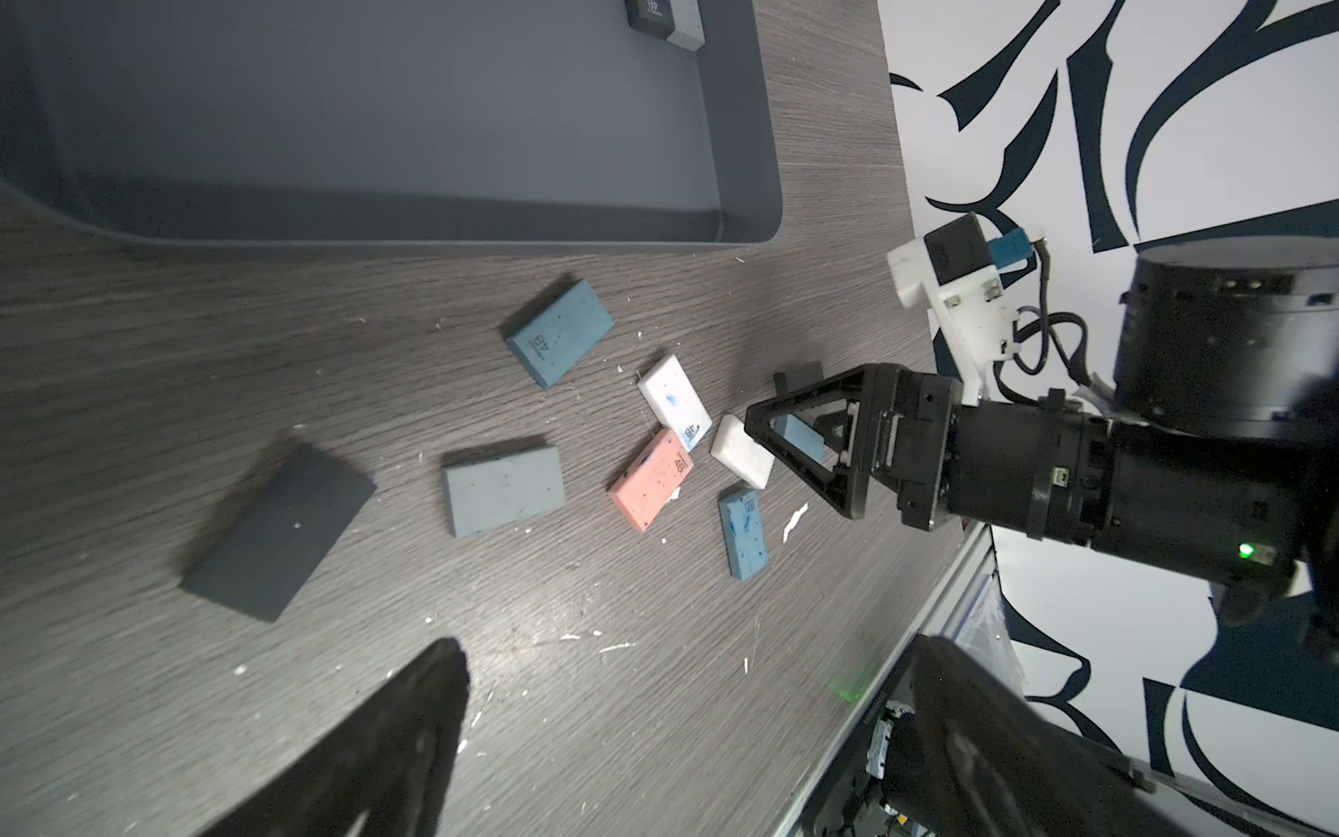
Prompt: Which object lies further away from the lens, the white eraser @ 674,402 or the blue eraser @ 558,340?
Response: The white eraser.

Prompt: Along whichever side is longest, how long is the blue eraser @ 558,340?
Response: About 4.6 centimetres.

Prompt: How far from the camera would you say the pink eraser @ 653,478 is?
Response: About 23.6 centimetres.

